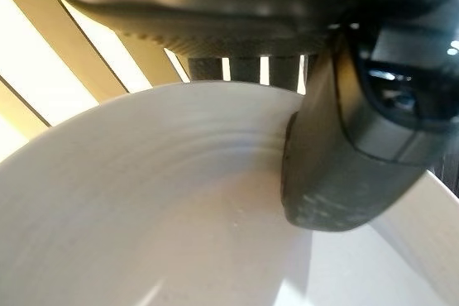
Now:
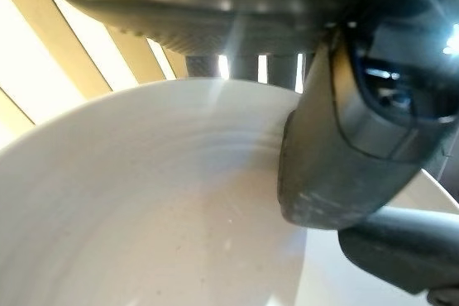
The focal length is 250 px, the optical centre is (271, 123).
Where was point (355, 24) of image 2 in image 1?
on the gripper
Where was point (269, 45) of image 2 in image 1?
on the gripper
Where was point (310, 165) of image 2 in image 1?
on the gripper
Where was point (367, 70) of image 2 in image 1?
on the gripper
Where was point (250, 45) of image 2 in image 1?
on the gripper
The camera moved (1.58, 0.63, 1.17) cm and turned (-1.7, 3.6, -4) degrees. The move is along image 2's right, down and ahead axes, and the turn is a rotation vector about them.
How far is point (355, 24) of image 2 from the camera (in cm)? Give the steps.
Same point in image 1: it moves with the camera, so can't triangulate
Depth ≈ 5.2 cm
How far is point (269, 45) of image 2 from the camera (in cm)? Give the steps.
Same point in image 1: it moves with the camera, so can't triangulate
Depth ≈ 6.9 cm
